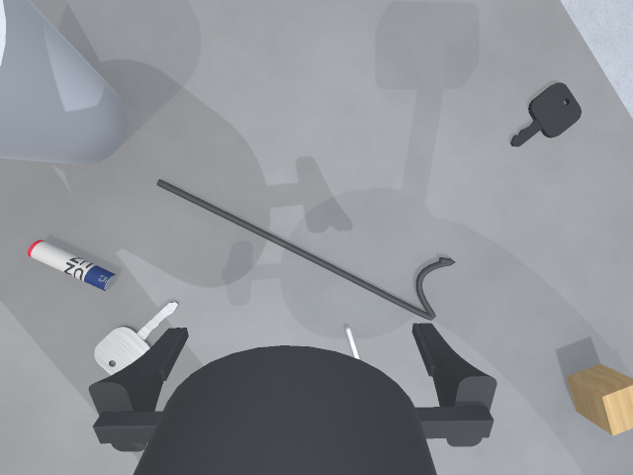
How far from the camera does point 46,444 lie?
0.646ft

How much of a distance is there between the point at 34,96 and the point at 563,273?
28.6cm

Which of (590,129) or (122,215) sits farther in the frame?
(590,129)

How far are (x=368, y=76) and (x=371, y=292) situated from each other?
0.131 meters

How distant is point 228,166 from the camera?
0.647 ft

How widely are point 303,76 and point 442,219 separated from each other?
0.397 feet

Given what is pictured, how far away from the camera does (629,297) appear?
224 mm

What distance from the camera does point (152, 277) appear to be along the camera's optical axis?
0.197m

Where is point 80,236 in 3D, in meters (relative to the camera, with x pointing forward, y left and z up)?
(0.192, 0.135, 0.001)

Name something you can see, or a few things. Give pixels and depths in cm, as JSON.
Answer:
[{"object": "key", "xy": [128, 342], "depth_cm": 19.5}, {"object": "battery", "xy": [71, 264], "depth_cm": 18.3}, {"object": "block", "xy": [603, 398], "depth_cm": 19.8}, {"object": "cup", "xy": [51, 95], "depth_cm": 12.2}]

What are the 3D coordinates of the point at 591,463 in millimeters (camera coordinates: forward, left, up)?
(228, -187, -154)

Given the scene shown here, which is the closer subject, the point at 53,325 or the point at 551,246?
the point at 53,325

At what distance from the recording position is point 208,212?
0.649ft

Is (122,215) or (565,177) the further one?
(565,177)

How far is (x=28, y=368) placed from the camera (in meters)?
0.194

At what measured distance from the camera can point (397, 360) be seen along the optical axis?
212 millimetres

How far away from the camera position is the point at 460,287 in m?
0.213

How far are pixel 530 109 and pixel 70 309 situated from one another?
0.989 feet
